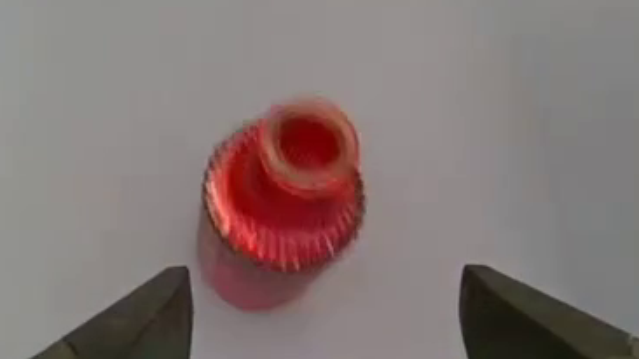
### How far past the fingertips, in the pointing direction, is the ribbed red vase?
1: 0.08 m
2: 0.11 m
3: 0.16 m
1: 0.08 m

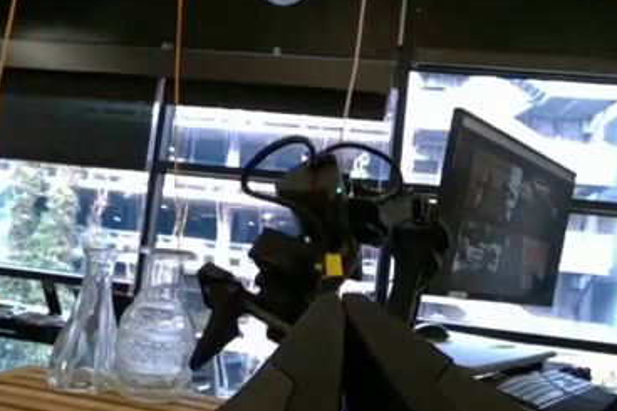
### How far past the fingertips, in the pointing direction, is the vase at (156, 332)?
1: 0.32 m
2: 0.70 m
1: 0.32 m

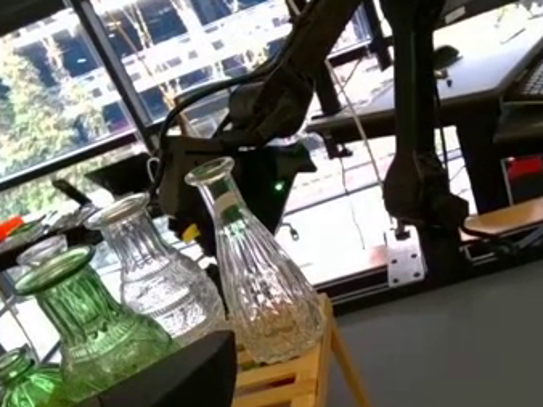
### How far past the fingertips, in the pointing direction, is the green vase at (114, 341)?
1: 0.11 m
2: 0.18 m
2: 0.18 m

